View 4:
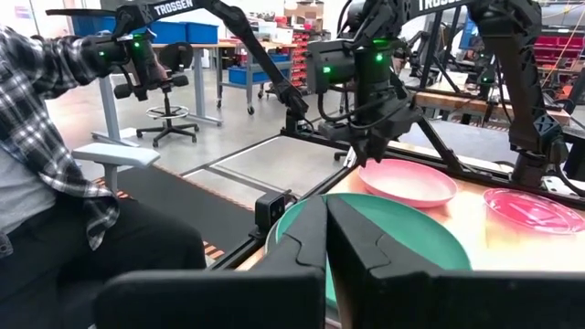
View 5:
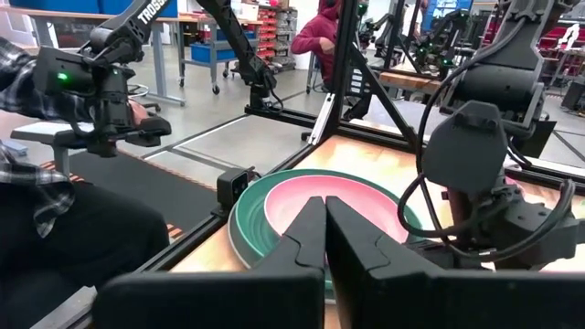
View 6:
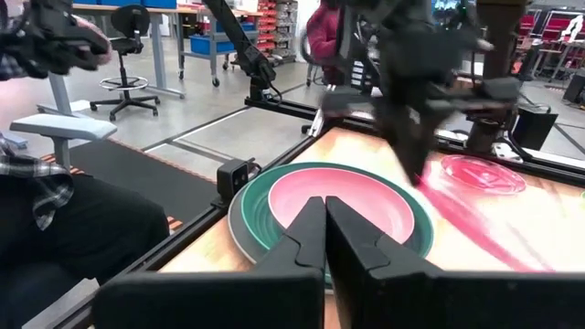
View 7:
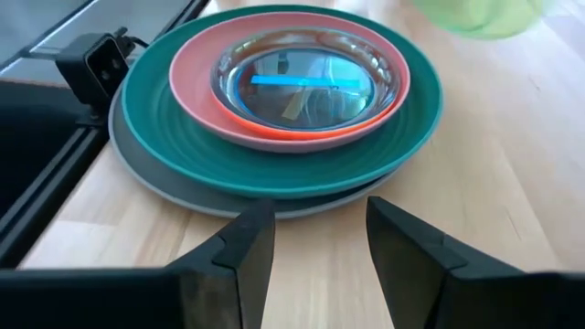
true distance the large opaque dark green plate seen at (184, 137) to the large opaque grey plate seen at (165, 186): 4.8 centimetres
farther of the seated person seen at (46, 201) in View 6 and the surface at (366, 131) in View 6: the surface at (366, 131) in View 6
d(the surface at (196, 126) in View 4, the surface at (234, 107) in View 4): 141.9 centimetres
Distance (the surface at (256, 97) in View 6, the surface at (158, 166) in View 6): 176.4 centimetres
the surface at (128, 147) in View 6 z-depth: 265.0 centimetres
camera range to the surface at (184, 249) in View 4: 76.7 centimetres
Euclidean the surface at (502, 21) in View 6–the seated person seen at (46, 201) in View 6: 91.8 centimetres
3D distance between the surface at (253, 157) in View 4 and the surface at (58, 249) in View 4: 265.2 centimetres
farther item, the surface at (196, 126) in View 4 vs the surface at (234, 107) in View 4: the surface at (234, 107) in View 4
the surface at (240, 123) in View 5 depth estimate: 362.2 centimetres
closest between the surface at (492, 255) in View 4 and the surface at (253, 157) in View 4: the surface at (492, 255) in View 4
